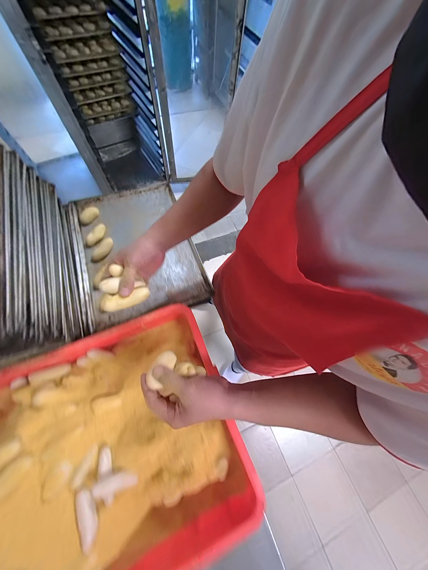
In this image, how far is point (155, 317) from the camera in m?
0.44

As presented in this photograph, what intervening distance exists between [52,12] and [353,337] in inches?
86.32

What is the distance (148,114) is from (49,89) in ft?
1.92

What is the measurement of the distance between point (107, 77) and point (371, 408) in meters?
2.27

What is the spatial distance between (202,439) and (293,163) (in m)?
0.49

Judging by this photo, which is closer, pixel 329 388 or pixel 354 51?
pixel 354 51

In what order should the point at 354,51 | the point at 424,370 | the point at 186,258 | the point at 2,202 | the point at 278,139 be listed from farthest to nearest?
the point at 186,258
the point at 2,202
the point at 278,139
the point at 424,370
the point at 354,51

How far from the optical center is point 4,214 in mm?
371

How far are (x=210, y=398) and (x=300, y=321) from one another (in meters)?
0.17

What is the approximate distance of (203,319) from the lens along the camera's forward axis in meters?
1.39

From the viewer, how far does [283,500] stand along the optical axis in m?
1.03

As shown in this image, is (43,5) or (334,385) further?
(43,5)

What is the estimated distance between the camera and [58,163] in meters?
1.81

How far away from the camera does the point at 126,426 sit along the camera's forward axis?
1.282 ft

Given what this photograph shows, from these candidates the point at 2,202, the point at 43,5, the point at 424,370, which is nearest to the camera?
the point at 424,370

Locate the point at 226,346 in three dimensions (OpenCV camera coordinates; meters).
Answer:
(0.085, 0.427, 1.328)

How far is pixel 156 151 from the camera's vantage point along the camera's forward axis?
160.0cm

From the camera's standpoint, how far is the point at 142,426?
38.8 centimetres

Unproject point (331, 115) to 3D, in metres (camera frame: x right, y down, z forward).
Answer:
(0.092, -0.134, 0.151)

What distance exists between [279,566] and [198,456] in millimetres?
920

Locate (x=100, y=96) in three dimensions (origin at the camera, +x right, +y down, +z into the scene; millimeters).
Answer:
(-869, -1444, 1469)

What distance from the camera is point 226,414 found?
0.29 metres

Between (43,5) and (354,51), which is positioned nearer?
(354,51)
